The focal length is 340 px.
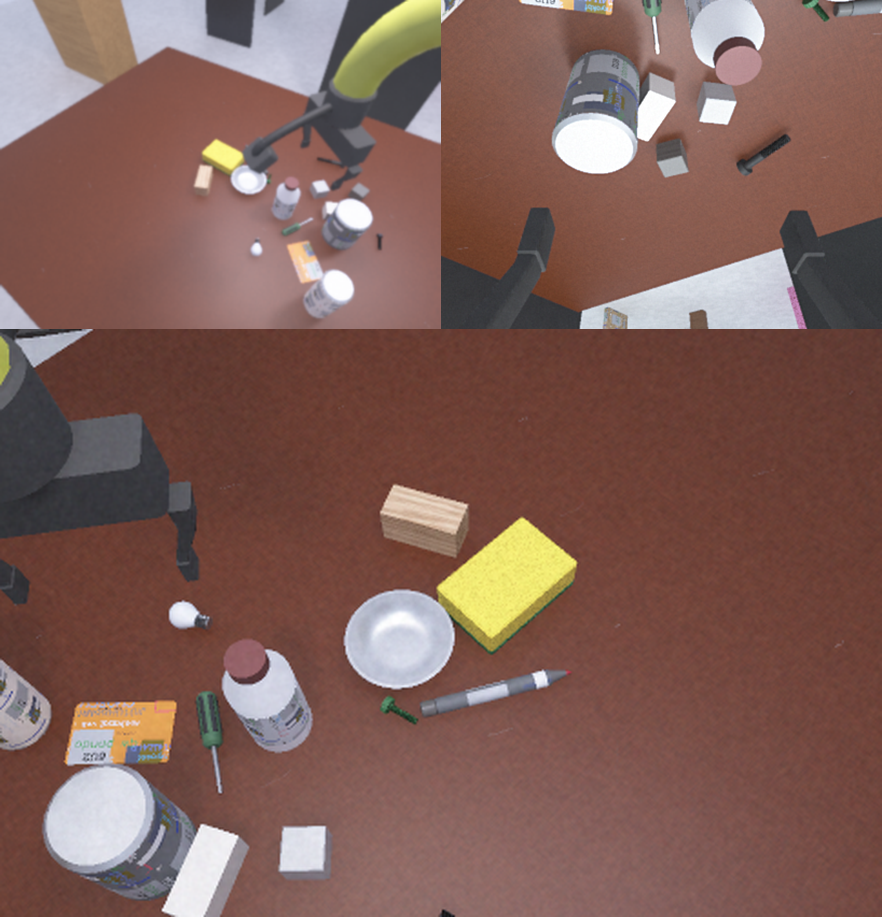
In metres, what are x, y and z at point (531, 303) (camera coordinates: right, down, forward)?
(-0.289, 0.304, 0.783)

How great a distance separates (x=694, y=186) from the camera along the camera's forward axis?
1.697 ft

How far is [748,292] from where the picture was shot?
8.972 ft

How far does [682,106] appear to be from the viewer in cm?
40.1

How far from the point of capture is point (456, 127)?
41.5cm

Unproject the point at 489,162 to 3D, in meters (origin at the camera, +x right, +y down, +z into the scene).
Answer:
(-0.236, -0.005, 0.464)

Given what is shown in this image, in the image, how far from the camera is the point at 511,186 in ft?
1.66

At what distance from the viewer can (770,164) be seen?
1.585 ft

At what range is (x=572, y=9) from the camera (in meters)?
0.31

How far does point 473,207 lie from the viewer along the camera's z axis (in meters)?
0.54

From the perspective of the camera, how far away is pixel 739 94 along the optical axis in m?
0.39
